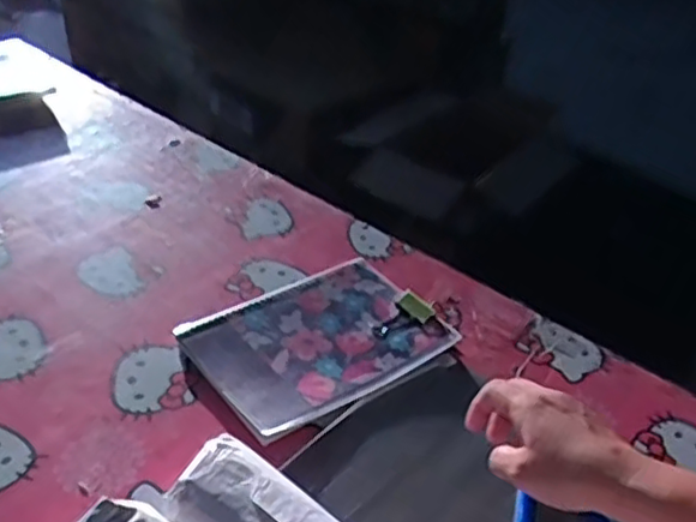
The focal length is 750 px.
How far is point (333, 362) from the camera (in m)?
0.701
